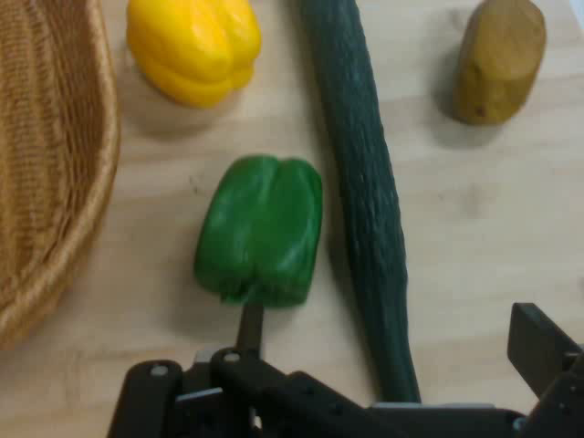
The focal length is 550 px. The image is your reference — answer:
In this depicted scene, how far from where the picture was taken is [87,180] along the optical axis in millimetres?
337

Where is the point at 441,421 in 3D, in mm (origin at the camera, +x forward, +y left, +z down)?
(104, -28, 38)

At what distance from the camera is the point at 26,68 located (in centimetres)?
37.0

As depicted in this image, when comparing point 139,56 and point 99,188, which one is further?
point 139,56

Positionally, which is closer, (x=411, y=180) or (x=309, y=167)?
(x=309, y=167)

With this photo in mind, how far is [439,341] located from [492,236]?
0.251ft

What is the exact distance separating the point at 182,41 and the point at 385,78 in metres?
0.15

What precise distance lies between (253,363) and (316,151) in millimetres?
255

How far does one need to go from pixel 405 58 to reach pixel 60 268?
269 mm

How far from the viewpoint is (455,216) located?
354mm

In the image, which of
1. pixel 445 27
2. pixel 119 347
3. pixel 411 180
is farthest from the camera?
pixel 445 27

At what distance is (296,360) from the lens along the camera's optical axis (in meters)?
0.32

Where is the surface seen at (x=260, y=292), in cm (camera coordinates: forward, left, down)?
(29.6, 1.7, 4.0)

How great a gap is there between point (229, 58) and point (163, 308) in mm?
155

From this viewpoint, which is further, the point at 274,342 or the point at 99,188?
the point at 274,342

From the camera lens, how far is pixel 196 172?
0.36m

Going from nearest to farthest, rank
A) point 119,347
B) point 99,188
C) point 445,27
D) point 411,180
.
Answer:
1. point 99,188
2. point 119,347
3. point 411,180
4. point 445,27

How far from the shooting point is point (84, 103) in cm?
34.3

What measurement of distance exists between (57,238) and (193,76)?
0.13 meters

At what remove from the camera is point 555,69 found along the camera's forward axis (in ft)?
1.29

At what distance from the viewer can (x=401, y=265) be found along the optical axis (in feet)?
1.02

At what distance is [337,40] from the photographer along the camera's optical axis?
358 mm

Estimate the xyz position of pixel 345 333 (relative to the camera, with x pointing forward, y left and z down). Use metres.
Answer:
(0.326, -0.031, 0.068)
